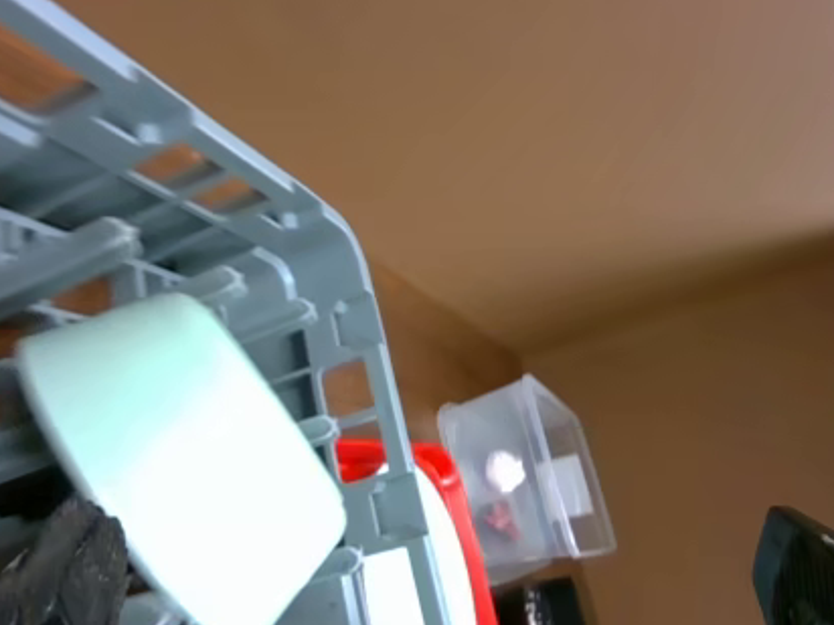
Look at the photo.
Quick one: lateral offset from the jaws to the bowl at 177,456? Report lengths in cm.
6.4 centimetres to the left
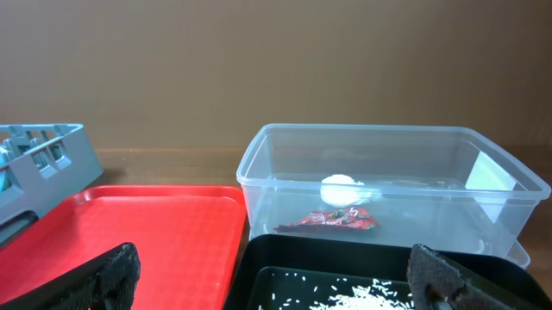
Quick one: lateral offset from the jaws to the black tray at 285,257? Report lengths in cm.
1.2 centimetres to the right
